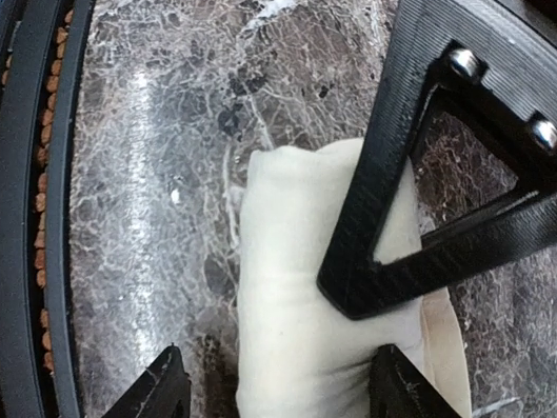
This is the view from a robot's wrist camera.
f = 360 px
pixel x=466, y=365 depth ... 0.12 m
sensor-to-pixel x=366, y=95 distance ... 0.13 m
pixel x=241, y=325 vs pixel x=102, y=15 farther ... Pixel x=102, y=15
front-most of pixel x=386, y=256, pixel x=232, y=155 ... Pixel x=386, y=256
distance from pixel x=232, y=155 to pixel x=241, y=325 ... 0.06 m
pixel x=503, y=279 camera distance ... 0.13 m
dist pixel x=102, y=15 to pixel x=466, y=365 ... 0.21 m
